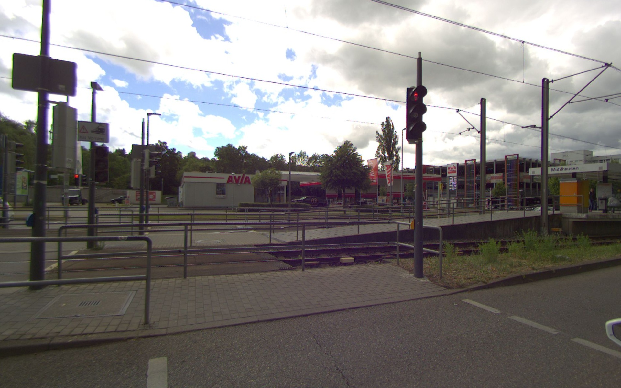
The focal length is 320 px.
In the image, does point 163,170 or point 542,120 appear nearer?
point 542,120

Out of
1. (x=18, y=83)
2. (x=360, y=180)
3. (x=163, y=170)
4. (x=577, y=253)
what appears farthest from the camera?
(x=163, y=170)

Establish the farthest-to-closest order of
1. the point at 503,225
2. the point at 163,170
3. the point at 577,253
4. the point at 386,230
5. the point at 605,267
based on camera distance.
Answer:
the point at 163,170, the point at 503,225, the point at 386,230, the point at 577,253, the point at 605,267

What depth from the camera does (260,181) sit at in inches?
1250

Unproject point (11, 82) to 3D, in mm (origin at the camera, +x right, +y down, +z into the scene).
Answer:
(-4232, -1536, 4468)

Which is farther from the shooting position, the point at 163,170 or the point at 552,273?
the point at 163,170

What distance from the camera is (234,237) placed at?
35.0 ft

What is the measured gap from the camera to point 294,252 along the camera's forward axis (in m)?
8.86

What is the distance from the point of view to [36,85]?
4520mm

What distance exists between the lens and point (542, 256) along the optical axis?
7440 millimetres

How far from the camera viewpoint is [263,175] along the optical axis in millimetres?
31871

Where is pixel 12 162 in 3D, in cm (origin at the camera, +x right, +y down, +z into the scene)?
(-1332, -145, 1414)

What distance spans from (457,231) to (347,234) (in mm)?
5529

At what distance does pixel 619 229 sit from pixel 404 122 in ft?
70.3

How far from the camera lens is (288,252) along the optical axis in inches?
346

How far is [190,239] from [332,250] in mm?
4508

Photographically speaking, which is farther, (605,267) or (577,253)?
(577,253)

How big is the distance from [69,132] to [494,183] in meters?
66.9

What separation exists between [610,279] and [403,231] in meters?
6.65

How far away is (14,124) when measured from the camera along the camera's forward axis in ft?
161

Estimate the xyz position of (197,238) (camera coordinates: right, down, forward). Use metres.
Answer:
(-3.65, 1.29, 10.05)

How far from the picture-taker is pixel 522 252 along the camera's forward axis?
26.7 feet

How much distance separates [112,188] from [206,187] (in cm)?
4129
